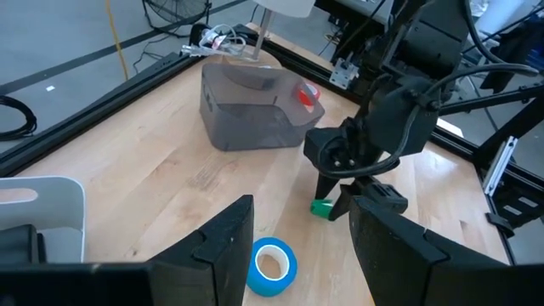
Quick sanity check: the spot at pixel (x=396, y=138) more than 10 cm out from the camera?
Yes

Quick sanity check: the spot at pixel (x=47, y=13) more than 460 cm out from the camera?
No

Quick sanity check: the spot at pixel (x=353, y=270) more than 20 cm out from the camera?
Yes

